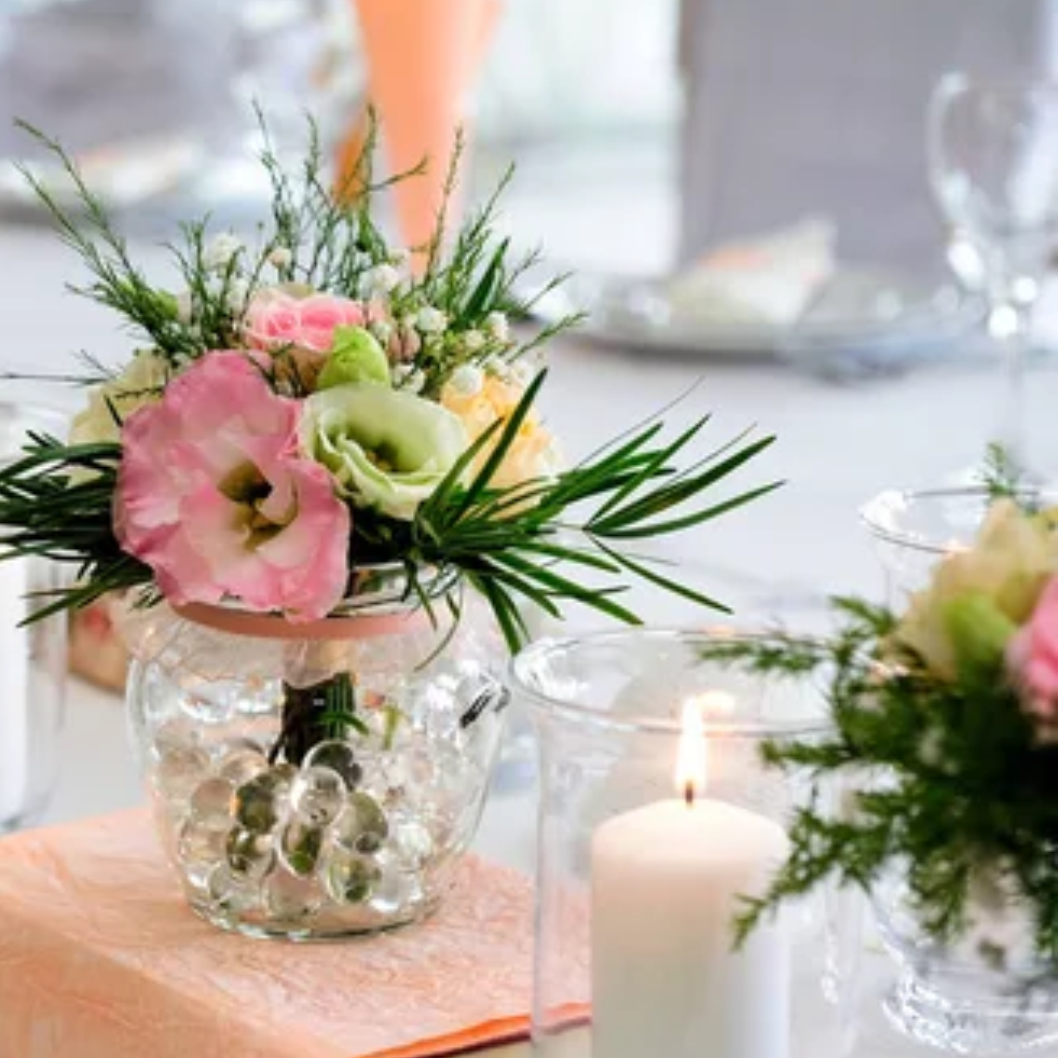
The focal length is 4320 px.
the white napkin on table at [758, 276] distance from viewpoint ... 2216mm
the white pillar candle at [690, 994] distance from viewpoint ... 1251mm
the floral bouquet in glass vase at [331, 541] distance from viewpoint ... 1343mm
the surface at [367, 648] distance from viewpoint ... 1395mm
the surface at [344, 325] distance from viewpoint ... 1368mm
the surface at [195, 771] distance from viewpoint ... 1422mm
